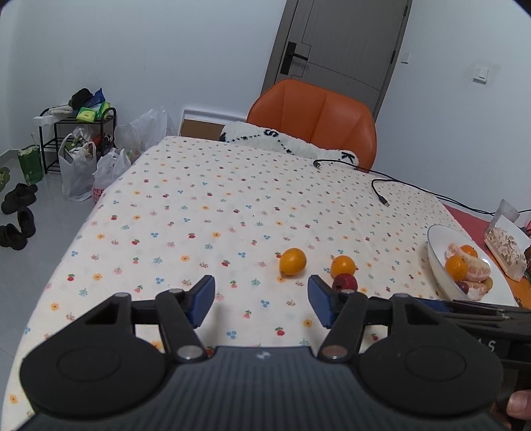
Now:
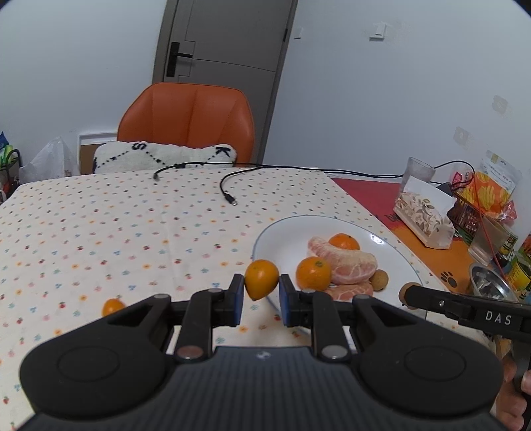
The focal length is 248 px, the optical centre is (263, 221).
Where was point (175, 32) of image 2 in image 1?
[293, 33]
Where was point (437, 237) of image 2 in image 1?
[514, 269]
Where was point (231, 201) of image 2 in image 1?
[384, 202]
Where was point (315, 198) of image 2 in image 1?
[435, 216]
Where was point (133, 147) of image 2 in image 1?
[265, 132]
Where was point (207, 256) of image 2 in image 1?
[384, 240]
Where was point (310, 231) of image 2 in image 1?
[449, 238]
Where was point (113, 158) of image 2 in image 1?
[244, 138]
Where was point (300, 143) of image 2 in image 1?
[396, 164]
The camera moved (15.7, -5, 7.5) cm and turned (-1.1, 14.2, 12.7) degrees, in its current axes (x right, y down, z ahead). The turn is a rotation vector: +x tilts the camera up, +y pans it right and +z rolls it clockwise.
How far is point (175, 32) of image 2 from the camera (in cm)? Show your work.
Match in image 1: (293, 33)
Lens distortion: too large to triangulate
Estimated depth ≈ 112.5 cm
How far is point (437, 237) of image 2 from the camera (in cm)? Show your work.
Match in image 1: (514, 269)
Lens distortion: too large to triangulate
Estimated depth ≈ 39.9 cm
